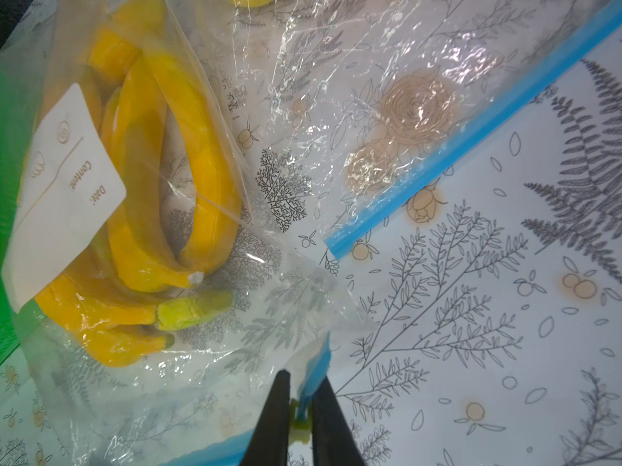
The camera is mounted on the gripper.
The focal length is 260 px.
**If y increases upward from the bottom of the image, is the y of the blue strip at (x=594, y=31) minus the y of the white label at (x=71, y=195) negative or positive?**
positive

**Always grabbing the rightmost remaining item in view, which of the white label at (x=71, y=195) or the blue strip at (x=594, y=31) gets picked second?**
the white label

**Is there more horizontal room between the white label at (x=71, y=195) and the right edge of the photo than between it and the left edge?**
yes

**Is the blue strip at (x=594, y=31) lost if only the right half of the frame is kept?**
no

